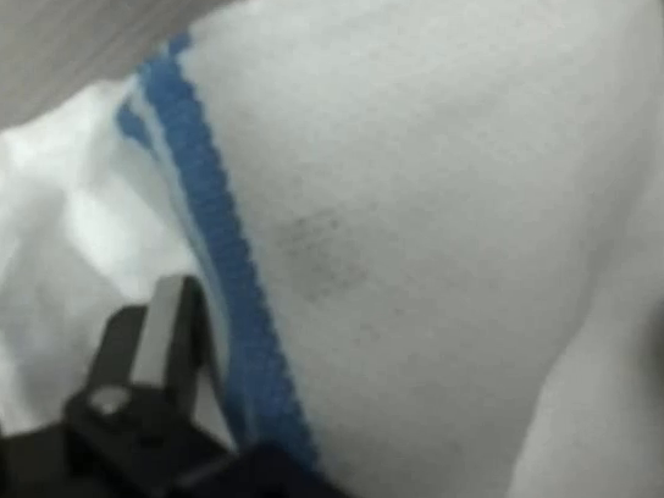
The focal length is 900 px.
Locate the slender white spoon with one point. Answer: I don't see any slender white spoon in this image.
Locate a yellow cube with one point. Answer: This photo doesn't show any yellow cube.
